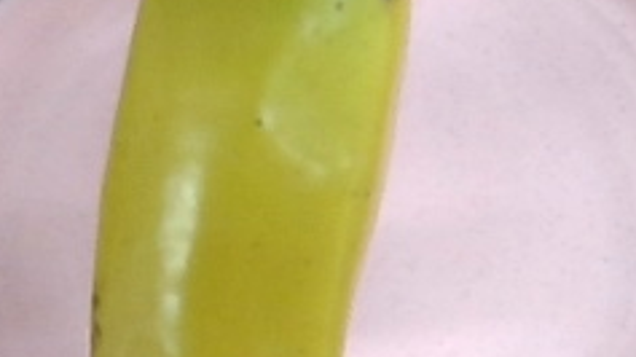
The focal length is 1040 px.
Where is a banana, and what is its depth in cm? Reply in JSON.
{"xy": [256, 116], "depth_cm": 12.3}
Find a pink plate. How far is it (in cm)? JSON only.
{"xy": [578, 318], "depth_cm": 24.3}
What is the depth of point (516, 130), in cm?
22.8
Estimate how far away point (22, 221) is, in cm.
23.1
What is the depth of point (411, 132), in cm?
23.0
